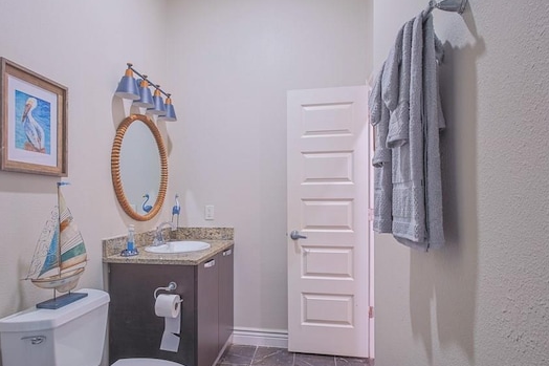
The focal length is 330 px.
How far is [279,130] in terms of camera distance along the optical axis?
268 cm

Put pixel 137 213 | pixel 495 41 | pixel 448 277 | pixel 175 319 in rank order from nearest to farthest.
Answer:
pixel 495 41 → pixel 448 277 → pixel 175 319 → pixel 137 213

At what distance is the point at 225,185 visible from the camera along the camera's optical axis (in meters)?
2.70

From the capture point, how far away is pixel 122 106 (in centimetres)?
207

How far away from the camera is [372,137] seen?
2.43m

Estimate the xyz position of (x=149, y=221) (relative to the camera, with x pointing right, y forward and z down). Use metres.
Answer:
(-0.93, 2.35, 0.29)

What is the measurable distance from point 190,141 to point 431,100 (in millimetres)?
2172

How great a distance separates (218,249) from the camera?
220 cm

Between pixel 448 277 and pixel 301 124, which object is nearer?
pixel 448 277

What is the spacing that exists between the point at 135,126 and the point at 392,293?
186 cm

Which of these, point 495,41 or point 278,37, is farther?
point 278,37

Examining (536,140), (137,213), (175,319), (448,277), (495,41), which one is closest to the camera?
(536,140)

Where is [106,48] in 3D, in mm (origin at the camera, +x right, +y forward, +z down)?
(-1008, 1916, -801)

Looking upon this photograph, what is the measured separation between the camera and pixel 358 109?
2445mm

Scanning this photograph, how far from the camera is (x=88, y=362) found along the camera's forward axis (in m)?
1.29

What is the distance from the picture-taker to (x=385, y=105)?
1122 millimetres

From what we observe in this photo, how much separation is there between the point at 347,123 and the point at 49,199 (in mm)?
1932

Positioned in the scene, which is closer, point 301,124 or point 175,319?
point 175,319

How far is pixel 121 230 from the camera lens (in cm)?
200

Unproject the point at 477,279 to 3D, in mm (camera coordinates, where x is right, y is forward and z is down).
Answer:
(456, 771, 219)

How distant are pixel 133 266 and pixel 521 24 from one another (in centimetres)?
187

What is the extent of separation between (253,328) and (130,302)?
46.2 inches

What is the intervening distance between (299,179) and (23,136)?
1.72 m
